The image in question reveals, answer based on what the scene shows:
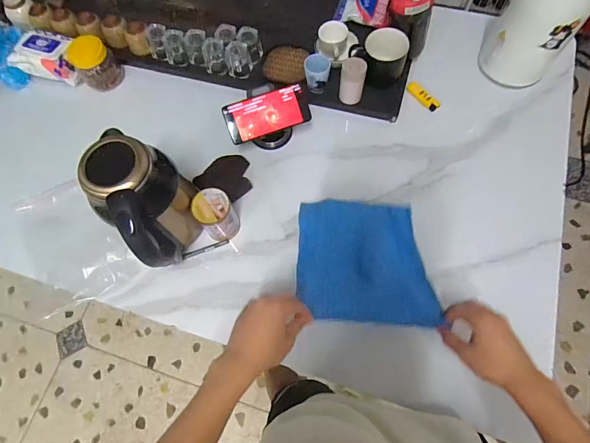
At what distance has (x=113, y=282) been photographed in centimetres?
65.5

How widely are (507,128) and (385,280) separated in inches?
18.85

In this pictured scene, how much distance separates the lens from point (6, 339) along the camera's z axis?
1310 millimetres

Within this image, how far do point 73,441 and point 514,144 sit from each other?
5.159 feet

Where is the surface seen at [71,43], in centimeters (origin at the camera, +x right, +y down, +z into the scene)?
(-49.0, -39.1, 79.2)

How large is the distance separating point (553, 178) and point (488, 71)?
0.895ft

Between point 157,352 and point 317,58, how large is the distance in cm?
113.1

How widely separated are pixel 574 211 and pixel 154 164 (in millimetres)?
1637

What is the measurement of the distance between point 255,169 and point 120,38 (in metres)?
0.467

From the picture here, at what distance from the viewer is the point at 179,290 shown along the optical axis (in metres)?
0.681

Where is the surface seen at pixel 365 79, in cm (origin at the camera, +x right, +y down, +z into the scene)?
(14.4, -29.0, 73.9)

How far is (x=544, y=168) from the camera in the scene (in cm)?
73.2

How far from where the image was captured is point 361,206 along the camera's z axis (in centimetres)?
66.1

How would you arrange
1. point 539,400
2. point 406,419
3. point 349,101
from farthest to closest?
point 349,101 > point 406,419 > point 539,400

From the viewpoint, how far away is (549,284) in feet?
2.121

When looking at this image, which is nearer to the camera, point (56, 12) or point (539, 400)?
point (539, 400)

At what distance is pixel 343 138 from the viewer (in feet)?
2.573

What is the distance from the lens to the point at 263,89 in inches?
28.07

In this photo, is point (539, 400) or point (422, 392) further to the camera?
point (422, 392)

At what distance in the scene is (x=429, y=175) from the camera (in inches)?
28.54

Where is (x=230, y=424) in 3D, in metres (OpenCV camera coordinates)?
(-0.217, 0.687, 1.221)

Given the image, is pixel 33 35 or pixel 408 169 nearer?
pixel 408 169

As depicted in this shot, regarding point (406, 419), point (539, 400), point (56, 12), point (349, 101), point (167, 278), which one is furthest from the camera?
point (56, 12)
